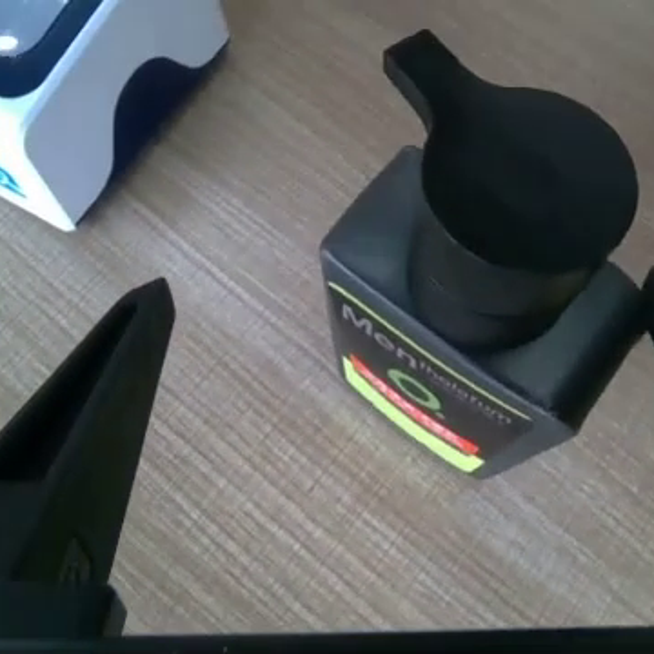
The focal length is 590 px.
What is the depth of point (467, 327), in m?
0.100
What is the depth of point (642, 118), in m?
0.255
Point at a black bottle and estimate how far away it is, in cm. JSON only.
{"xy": [485, 320], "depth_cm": 9.5}
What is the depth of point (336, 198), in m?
0.236
